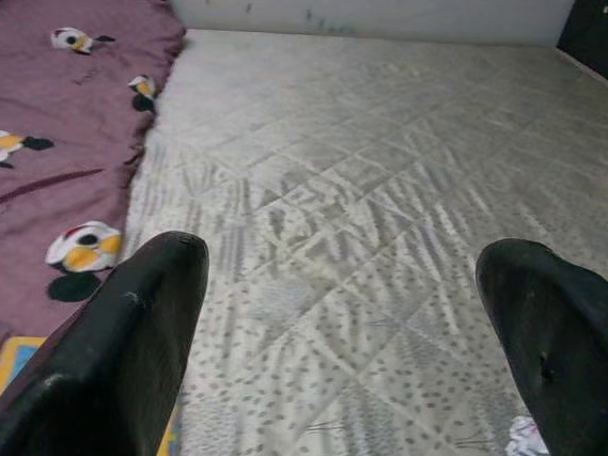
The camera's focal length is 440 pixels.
Prompt: the depth at the surface at (364, 393)? I need it in mm.
Response: 449 mm

Prompt: the depth at the surface at (129, 249)? I need it in mm.
Response: 595 mm

Prompt: Tell me: the surface at (223, 206) or the surface at (64, 105), which is nearer the camera?
Response: The surface at (223, 206)

Prompt: Who's farther from the camera here, the surface at (209, 147) or the surface at (602, 237)?
Response: The surface at (209, 147)

